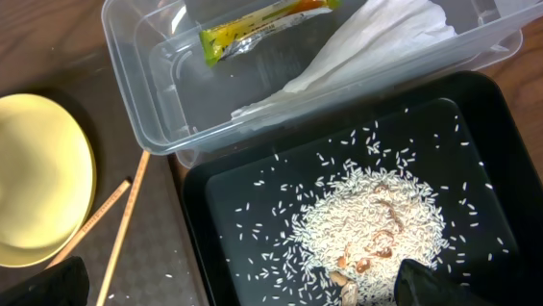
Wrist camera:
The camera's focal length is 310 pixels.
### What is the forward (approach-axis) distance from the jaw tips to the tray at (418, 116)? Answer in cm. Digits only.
20.8

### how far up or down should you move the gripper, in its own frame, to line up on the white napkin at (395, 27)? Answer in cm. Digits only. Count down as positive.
-7.4

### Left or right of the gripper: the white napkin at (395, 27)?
right

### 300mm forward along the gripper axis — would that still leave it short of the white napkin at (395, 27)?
no

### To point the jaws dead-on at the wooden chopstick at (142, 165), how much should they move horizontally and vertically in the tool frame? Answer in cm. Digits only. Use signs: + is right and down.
[-10.2, 5.9]

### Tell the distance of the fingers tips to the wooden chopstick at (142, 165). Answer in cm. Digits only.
25.9

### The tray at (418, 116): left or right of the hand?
right

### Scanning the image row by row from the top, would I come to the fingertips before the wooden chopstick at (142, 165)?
no

